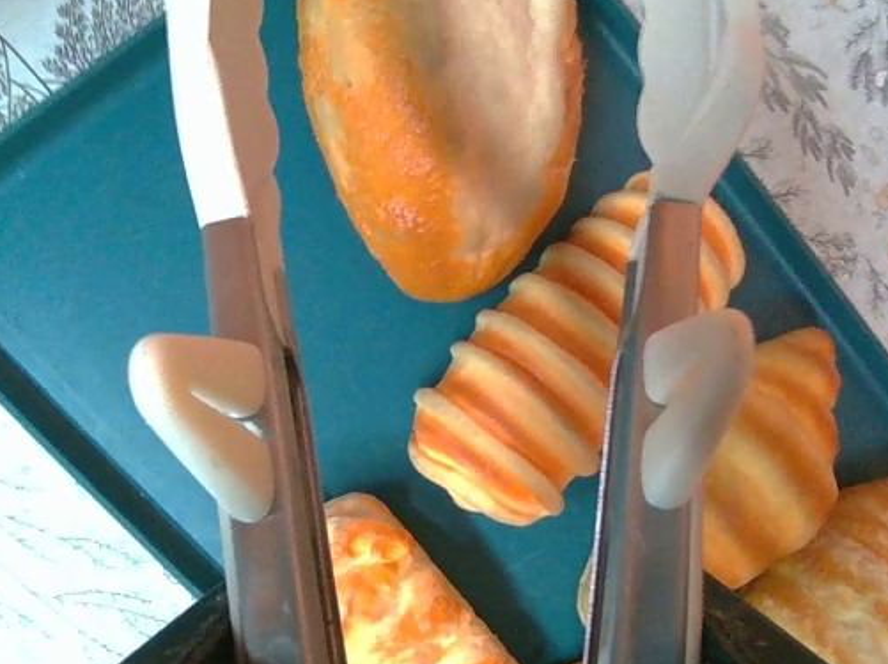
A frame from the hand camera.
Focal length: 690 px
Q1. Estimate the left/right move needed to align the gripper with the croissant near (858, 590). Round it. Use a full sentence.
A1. Measured sideways from the fingers, the position of the croissant near (858, 590) is 0.15 m right.

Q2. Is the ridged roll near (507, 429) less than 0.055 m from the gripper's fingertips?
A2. No

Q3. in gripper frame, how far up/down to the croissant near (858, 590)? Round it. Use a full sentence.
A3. The up/down offset of the croissant near (858, 590) from the tool axis, in the gripper frame, is 0.12 m down.

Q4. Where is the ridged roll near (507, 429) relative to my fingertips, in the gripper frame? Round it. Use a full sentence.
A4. The TCP reaches the ridged roll near (507, 429) after a tool-frame translation of 0.02 m right, 0.05 m down and 0.13 m forward.

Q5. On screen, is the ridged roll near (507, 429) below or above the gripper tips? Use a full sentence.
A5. The ridged roll near (507, 429) appears above the gripper tips in the camera image.

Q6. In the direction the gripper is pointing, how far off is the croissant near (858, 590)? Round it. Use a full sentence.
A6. Depth-wise, along the approach, the croissant near (858, 590) lies in front of the fingers by 0.12 m.

